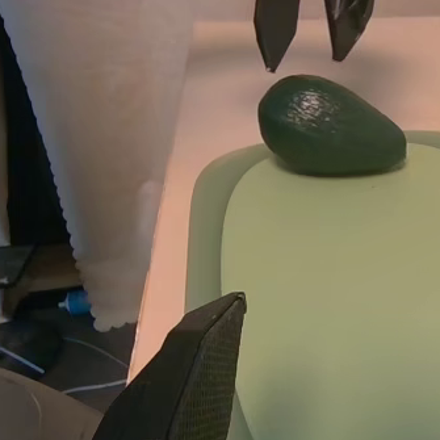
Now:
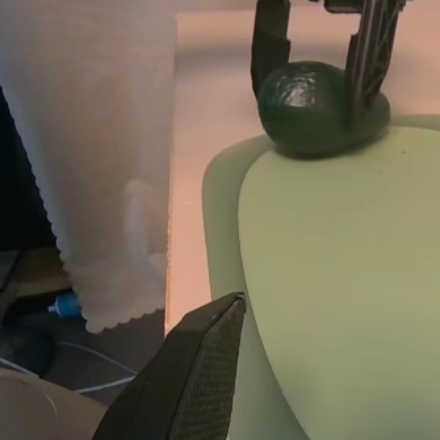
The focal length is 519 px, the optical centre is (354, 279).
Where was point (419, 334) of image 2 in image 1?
[391, 354]
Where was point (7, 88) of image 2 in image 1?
[30, 88]
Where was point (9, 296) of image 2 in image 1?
[21, 290]
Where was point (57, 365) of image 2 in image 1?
[62, 361]
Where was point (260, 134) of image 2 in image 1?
[258, 143]
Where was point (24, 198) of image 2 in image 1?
[41, 195]
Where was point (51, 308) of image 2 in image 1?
[62, 304]
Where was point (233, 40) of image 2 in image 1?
[245, 49]
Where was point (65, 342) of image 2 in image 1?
[72, 338]
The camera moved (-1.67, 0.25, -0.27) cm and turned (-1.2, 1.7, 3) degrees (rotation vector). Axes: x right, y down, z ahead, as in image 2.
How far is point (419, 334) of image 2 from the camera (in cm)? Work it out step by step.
Same point in image 1: (391, 354)
Lens distortion: small
Without the rotation = (391, 354) rotated by (1.2, -1.7, -3) degrees = (379, 341)
Disparity in x = 379 - 419 = -40 px
Pixels from centre = 379 - 354 = 25 px
Depth = (focal length × move right - pixels from centre × move ahead) / disparity = (519 × (-1.67) - 25 × (-0.27)) / (-40) = (-866.73 - (-6.75)) / (-40) = -859.98 / (-40) = 21.5 cm
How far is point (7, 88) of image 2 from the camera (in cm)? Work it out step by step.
Same point in image 1: (30, 88)
Lens distortion: too large to triangulate
Depth ≈ 90.4 cm
